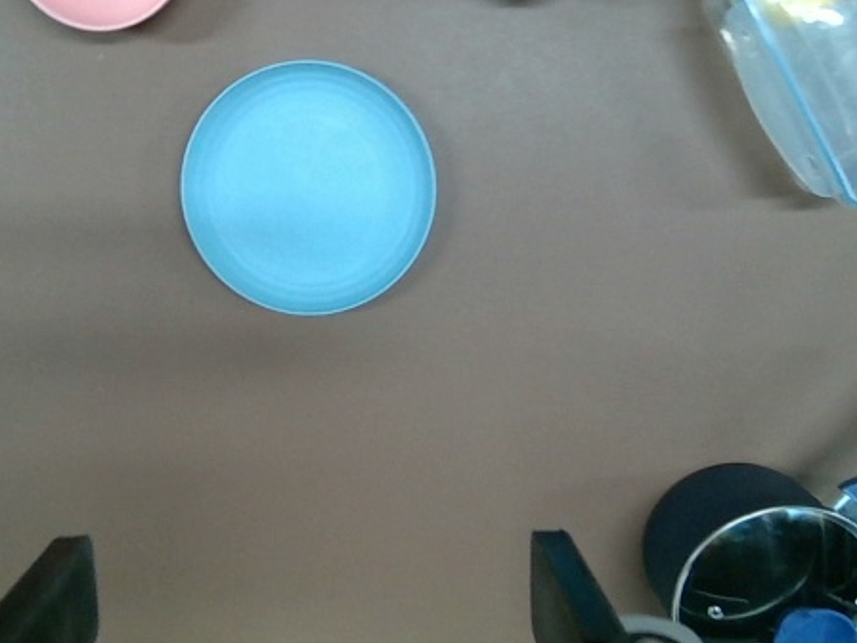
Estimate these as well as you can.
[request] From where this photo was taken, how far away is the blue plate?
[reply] The blue plate sits about 0.599 metres away.
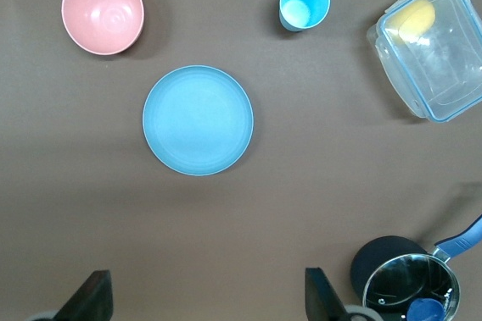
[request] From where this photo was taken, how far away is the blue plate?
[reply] The blue plate sits about 0.611 metres away.
